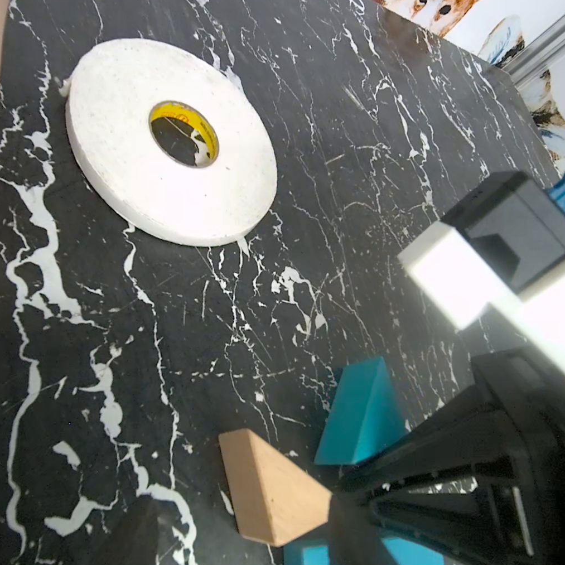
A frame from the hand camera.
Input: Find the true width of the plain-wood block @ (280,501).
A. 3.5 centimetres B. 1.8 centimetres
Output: A
